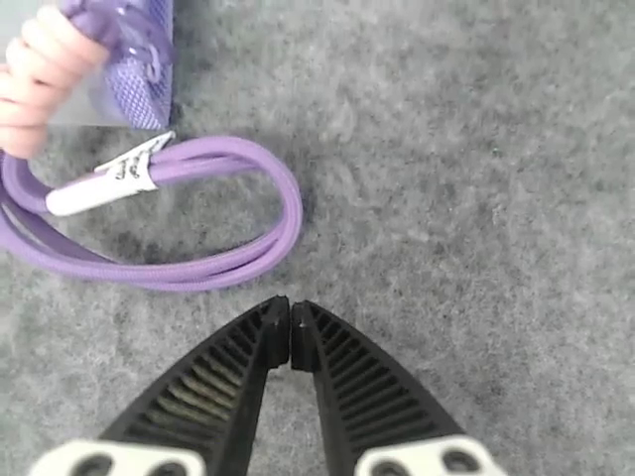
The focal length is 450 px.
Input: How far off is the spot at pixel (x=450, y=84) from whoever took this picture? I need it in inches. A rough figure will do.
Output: It's roughly 6 in from the lens.
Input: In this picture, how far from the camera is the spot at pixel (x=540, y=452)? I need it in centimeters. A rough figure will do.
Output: Estimated at 13 cm.
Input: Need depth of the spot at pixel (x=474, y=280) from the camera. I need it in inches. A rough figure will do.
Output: Estimated at 5 in.
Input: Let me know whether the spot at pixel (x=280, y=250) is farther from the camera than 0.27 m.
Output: No
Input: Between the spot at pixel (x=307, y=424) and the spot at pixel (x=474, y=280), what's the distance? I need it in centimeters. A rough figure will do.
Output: Roughly 7 cm.
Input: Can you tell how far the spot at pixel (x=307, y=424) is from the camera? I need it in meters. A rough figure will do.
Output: That's 0.13 m.
